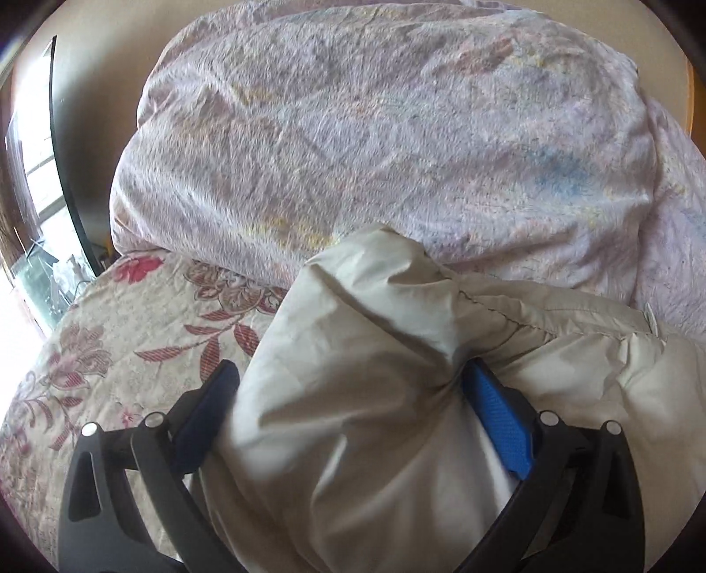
Question: Which sits further from the lens, the spot at pixel <283, 226> or the spot at pixel <330, 415>? Use a full sentence.
Answer: Between the spot at pixel <330, 415> and the spot at pixel <283, 226>, the greater distance from the camera belongs to the spot at pixel <283, 226>.

Question: Depth-wise, which is further back, the spot at pixel <494, 429> or the spot at pixel <185, 232>? Use a full sentence.
Answer: Comparing the spot at pixel <185, 232> and the spot at pixel <494, 429>, the more distant object is the spot at pixel <185, 232>.

Question: Let me know how far beyond the spot at pixel <409, 57> the spot at pixel <226, 115> sits along the viewing direction. Give it in centimeters. Use a full sentence.
Answer: The camera's distance to the spot at pixel <226, 115> is greater than its distance to the spot at pixel <409, 57> by 4.4 centimetres.

Question: Depth to the spot at pixel <280, 124>, please. Give it in centimeters. Use a full sentence.
Answer: The spot at pixel <280, 124> sits 18.9 centimetres from the camera.

Question: The spot at pixel <330, 415> and the spot at pixel <226, 115>: distance, in centimeters? Use a full sentence.
Answer: The distance of the spot at pixel <330, 415> from the spot at pixel <226, 115> is about 25.2 centimetres.

